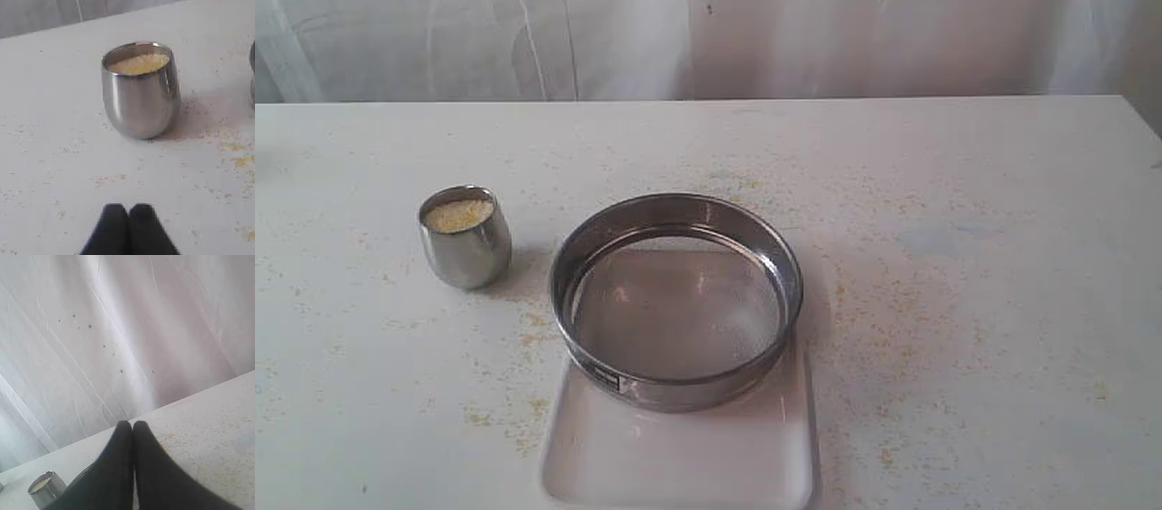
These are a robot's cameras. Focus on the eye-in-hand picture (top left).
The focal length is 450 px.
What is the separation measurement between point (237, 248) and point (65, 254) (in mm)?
121

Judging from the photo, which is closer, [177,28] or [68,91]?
[68,91]

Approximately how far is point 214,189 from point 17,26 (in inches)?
20.66

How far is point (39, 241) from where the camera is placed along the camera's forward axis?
339 millimetres

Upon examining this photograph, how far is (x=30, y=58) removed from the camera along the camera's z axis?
611 millimetres

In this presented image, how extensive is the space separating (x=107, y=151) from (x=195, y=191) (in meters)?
0.097

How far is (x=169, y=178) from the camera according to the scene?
0.380 meters

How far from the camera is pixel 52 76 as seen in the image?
0.561 metres

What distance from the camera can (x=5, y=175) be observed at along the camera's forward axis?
41.2 cm

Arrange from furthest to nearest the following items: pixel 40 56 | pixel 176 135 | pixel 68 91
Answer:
pixel 40 56 > pixel 68 91 > pixel 176 135

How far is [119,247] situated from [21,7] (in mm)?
713

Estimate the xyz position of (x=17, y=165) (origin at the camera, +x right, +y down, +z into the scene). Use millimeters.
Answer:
(-103, 35, 421)

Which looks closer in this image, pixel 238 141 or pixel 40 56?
pixel 238 141

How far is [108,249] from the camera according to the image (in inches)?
3.60

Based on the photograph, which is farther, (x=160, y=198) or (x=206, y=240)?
(x=160, y=198)

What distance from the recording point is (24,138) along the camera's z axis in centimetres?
45.6

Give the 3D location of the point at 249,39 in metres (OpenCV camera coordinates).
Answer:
(0.156, -0.112, 0.572)

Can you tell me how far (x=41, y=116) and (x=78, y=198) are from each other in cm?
14.4

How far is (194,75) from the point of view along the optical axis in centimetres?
51.7

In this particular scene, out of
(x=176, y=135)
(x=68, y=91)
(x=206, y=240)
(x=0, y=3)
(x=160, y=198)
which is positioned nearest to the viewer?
(x=206, y=240)

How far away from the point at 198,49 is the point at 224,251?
315 mm

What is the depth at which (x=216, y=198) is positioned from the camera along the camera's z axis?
1.162 feet

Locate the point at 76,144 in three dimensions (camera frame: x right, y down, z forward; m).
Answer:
(-0.049, 0.016, 0.437)
